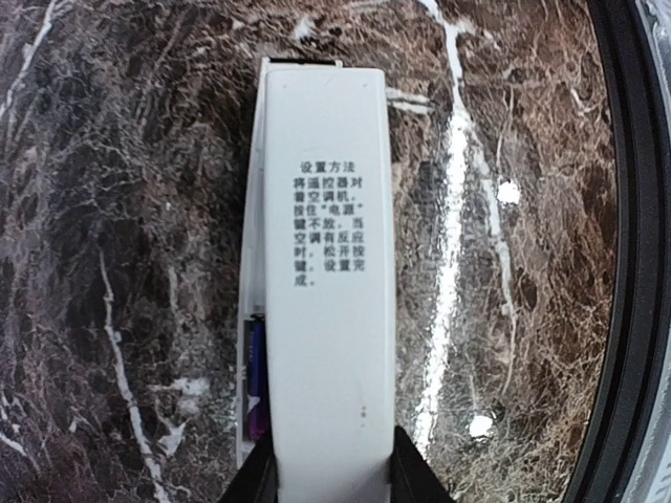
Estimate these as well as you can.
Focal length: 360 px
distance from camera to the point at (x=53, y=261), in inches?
5.3 inches.
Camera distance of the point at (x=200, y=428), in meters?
About 0.133 meters from the camera.
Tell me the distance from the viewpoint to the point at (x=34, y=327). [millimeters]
Estimated at 132 millimeters.
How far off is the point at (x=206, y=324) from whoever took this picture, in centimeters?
Around 13.5 centimeters.
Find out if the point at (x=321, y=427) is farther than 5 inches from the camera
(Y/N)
N
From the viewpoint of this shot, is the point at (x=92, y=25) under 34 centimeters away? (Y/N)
Y
